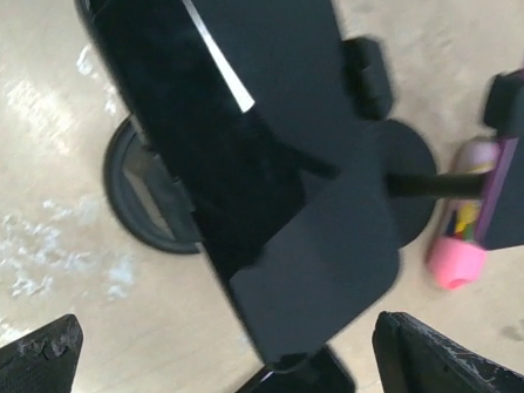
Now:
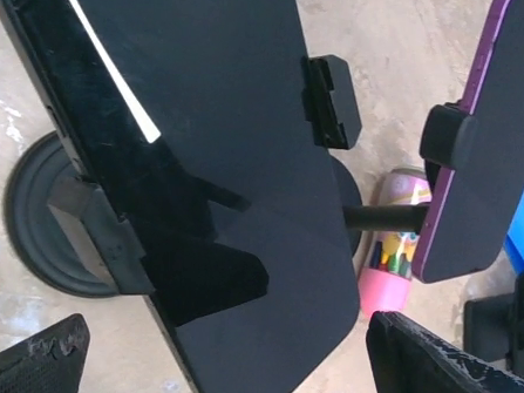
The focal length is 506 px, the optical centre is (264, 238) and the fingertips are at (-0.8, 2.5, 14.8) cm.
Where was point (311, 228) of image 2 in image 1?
[348, 194]
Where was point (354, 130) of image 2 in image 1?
[386, 103]
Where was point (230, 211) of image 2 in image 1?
[271, 177]
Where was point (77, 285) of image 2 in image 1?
[163, 242]
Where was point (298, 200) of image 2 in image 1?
[336, 168]
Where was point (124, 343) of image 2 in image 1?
[204, 296]
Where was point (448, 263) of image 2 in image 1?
[513, 232]
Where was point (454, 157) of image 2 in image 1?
[514, 125]
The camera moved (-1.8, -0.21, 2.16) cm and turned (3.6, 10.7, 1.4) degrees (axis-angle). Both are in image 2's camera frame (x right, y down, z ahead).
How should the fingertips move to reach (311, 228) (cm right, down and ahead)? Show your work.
Match in image 1: (348, 194)
Lens distortion: small
Without the rotation = (348, 194) rotated by (-3.6, -10.7, -1.4) degrees = (252, 225)
Parallax in x = 252 - 311 = -59 px
Pixels from centre = 252 - 264 = -12 px
Depth = (focal length * move right - pixels from centre * move ahead) / parallax = (506 * (-1.8) - (-12) * 2.16) / (-59) = (-910.8 - (-25.92)) / (-59) = -884.88 / (-59) = 15.0 cm
Right of the camera = (x - centre x) * depth / focal length = (311 - 264) * 15.0 / 506 = 1.4 cm
Down from the camera = (y - centre y) * depth / focal length = (228 - 238) * 15.0 / 506 = -0.3 cm
Offset = (right, down, depth) - fingertips = (1.4, -0.3, 15.0) - (-0.8, 2.5, 14.8) = (2.2, -2.8, 0.2) cm
Would the fingertips close on that exact spot? no
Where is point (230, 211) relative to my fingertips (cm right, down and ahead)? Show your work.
Match in image 1: (271, 177)
Lens distortion: small
Without the rotation = (271, 177) rotated by (-3.6, -10.7, -1.4) degrees = (175, 209)
Parallax in x = 175 - 230 = -55 px
Pixels from centre = 175 - 264 = -89 px
Depth = (focal length * move right - pixels from centre * move ahead) / parallax = (506 * (-1.8) - (-89) * 2.16) / (-55) = (-910.8 - (-192.24)) / (-55) = -718.56 / (-55) = 13.1 cm
Right of the camera = (x - centre x) * depth / focal length = (230 - 264) * 13.1 / 506 = -0.9 cm
Down from the camera = (y - centre y) * depth / focal length = (211 - 238) * 13.1 / 506 = -0.7 cm
Offset = (right, down, depth) - fingertips = (-0.9, -0.7, 13.1) - (-0.8, 2.5, 14.8) = (-0.1, -3.2, -1.7) cm
Would the fingertips close on that exact spot? no
